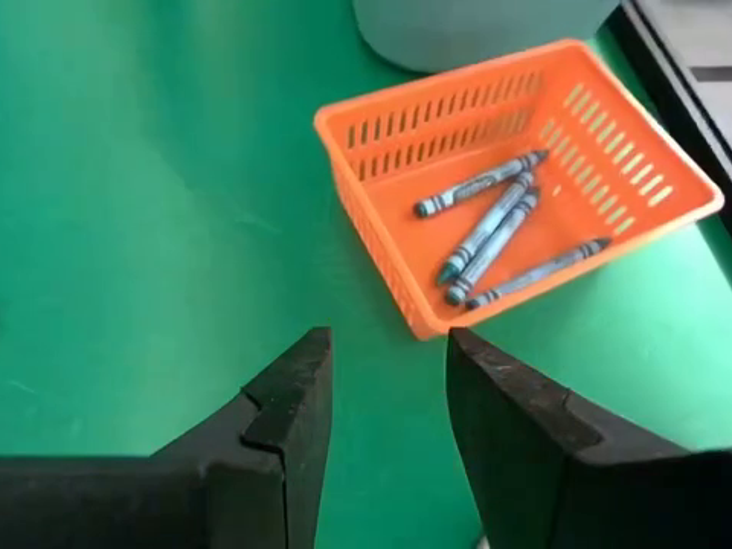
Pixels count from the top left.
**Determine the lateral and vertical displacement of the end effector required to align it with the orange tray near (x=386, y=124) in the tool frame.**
0.2 inches to the right / 1.5 inches up

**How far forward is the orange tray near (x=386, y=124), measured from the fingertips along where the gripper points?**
Around 5.8 inches

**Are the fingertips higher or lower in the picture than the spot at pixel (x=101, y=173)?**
Lower

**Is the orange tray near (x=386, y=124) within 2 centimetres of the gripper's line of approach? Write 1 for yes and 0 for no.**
0

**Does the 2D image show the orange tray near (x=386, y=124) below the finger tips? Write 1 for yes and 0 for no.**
0

